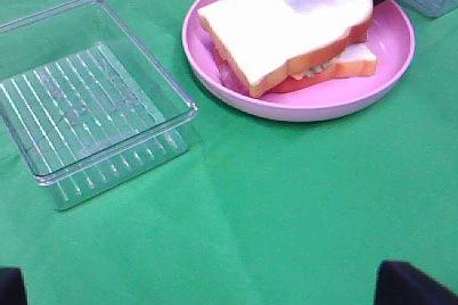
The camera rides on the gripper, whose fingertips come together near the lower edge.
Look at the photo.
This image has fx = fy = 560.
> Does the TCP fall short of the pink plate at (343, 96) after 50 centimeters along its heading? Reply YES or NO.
NO
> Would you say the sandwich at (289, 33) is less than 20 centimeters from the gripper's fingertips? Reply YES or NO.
NO
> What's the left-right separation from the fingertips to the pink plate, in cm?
That's 13.4 centimeters right.
